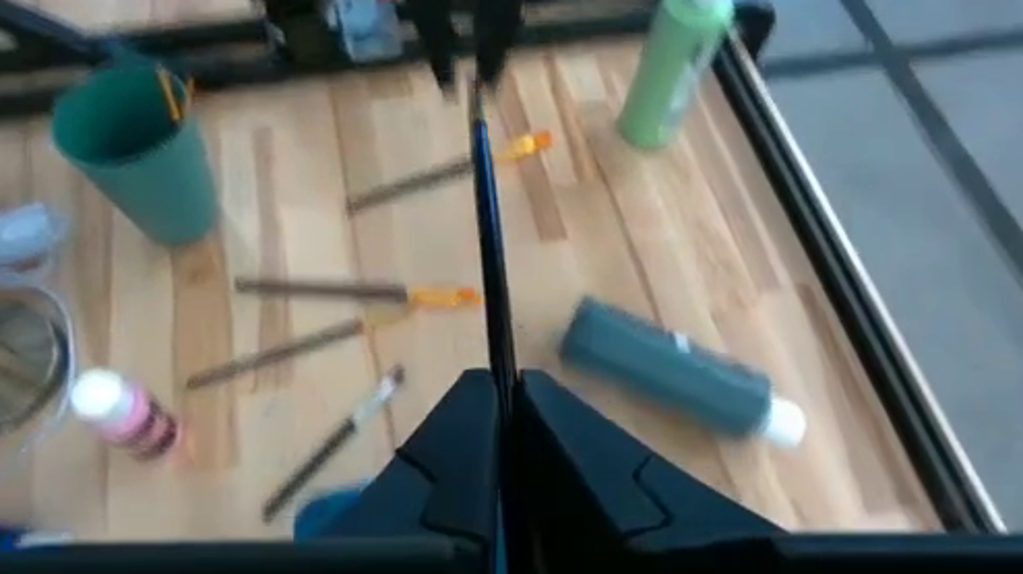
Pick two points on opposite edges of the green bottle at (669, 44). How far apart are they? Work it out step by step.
Physical size ~ 4.9 cm
Opposite edges: (647, 36), (710, 60)
Size in pixels = sqrt((710 - 647)**2 + (60 - 36)**2) = 67 px
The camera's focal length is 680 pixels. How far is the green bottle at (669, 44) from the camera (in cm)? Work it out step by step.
Depth = focal length * physical size / size in pixels = 680 * 4.9 / 67 = 49.7 cm
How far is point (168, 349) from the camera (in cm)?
48.1
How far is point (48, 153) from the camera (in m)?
0.56
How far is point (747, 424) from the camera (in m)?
0.43
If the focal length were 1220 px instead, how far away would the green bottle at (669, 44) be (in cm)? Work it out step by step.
Depth = focal length * physical size / size in pixels = 1220 * 4.9 / 67 = 89.2 cm
